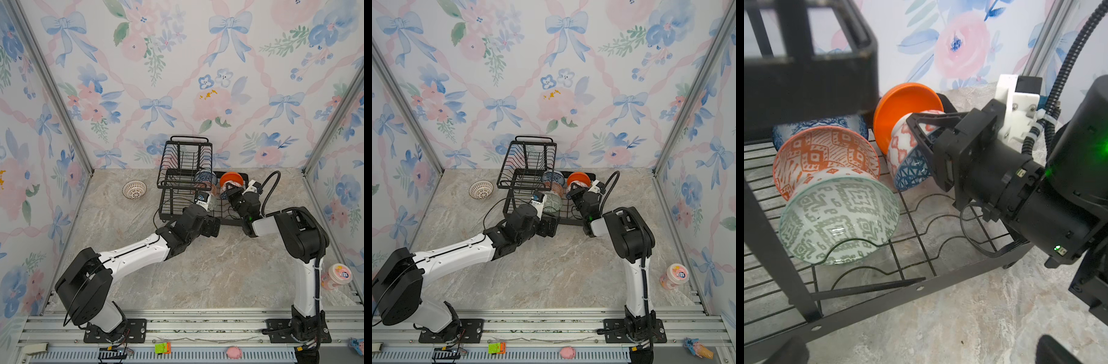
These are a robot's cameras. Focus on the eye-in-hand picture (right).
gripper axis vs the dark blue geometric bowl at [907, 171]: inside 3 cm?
yes

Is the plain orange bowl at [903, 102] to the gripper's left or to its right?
left

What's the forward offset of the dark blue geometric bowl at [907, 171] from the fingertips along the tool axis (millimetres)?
223 mm

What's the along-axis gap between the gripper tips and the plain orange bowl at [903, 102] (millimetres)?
312 mm

